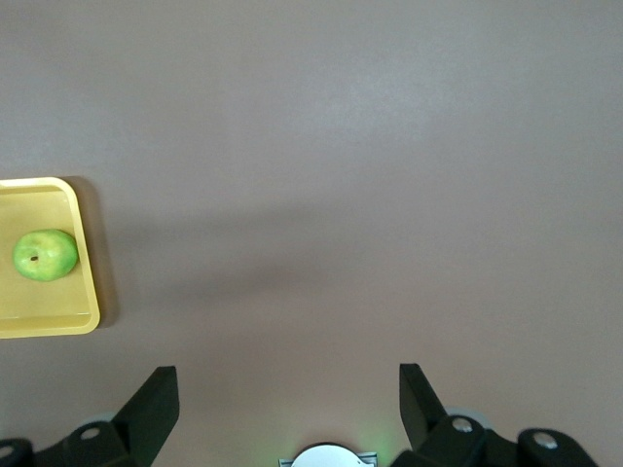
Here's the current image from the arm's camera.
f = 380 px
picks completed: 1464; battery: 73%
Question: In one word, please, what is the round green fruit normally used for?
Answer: Eating

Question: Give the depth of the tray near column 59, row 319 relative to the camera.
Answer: 64.1 cm.

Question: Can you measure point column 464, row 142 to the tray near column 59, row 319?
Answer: 73.1 cm.

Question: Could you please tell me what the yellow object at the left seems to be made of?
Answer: It seems to be made of smooth, slightly glossy plastic.

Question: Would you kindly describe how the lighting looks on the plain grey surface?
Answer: The lighting is soft and fairly dim, with a faint bright sheen towards the upper right and some gentle shadows.

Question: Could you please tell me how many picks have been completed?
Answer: 1464 picks have been completed.

